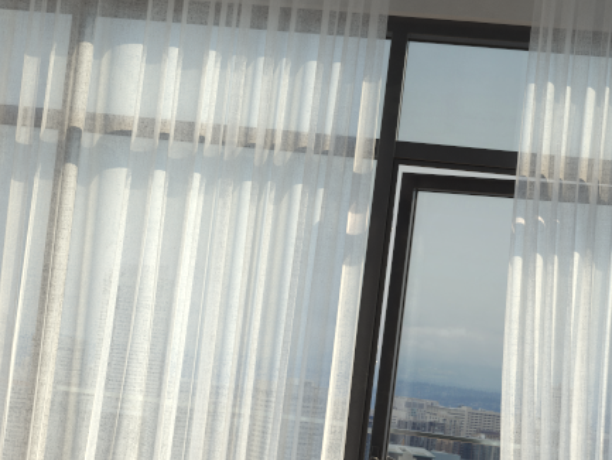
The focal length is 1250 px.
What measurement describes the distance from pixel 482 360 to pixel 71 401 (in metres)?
1.50

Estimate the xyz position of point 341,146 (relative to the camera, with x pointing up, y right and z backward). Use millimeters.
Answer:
(280, 118, -4298)

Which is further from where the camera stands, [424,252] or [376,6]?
[424,252]

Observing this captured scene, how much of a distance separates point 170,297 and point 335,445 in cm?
76

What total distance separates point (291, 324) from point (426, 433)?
0.75 metres

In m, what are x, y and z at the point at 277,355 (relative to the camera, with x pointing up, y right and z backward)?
(-0.44, -0.10, -4.41)

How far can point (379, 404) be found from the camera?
465 cm

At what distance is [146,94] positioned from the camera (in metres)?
4.41

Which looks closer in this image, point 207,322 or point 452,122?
point 207,322

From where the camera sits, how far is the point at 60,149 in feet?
14.6

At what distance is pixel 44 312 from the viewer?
4417 mm

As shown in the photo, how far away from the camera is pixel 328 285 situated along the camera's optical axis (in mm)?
4280

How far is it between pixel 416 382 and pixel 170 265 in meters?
1.05

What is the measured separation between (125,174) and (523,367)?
61.8 inches

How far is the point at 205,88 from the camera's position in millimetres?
4540

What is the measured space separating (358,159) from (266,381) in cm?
83

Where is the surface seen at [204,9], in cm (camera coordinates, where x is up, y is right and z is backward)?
(76, -35, -441)

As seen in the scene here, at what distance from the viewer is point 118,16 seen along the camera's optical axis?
15.0 ft

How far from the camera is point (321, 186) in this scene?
444 centimetres

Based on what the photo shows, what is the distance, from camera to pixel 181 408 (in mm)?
4306

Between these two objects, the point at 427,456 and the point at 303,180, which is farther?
the point at 427,456
